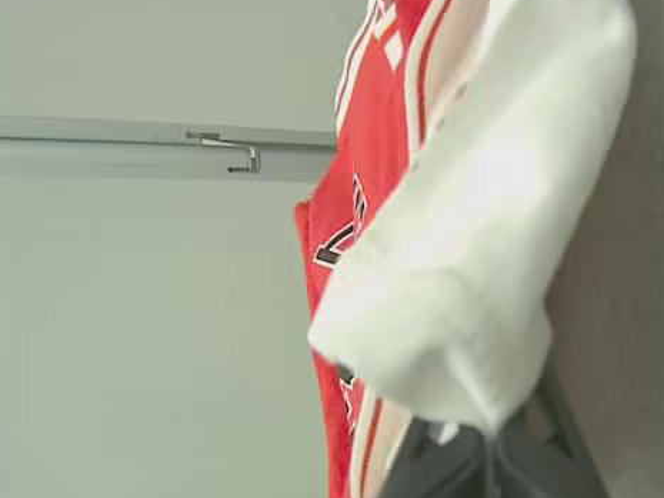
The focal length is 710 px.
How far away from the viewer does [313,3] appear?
0.636 meters

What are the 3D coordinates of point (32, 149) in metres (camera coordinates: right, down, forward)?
(-0.262, -0.088, 0.696)

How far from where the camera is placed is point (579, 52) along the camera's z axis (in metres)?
0.103

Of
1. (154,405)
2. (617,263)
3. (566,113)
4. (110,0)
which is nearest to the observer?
(566,113)

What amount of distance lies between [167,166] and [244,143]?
7.7 centimetres

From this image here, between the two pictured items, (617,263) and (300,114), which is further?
(300,114)

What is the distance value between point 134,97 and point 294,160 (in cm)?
15.4

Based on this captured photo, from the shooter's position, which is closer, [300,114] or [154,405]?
[300,114]

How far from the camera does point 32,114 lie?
0.677 meters

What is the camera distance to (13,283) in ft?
2.594

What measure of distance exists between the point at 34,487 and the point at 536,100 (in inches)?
42.13

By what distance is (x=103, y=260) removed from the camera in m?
0.786

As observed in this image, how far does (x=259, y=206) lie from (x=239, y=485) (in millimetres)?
518

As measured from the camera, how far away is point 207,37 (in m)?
0.647

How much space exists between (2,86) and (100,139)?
0.280ft

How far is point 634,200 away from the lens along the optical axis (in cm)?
13.2

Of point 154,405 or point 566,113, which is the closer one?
point 566,113

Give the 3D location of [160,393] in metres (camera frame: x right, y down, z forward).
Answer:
(-0.208, 0.183, 0.929)

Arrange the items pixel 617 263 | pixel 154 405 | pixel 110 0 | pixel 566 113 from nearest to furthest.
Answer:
pixel 566 113 → pixel 617 263 → pixel 110 0 → pixel 154 405

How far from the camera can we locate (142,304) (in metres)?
0.830

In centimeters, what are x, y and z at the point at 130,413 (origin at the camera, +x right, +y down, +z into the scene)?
(-25.0, 21.1, 94.8)

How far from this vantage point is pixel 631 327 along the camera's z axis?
135 millimetres

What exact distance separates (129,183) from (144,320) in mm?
187
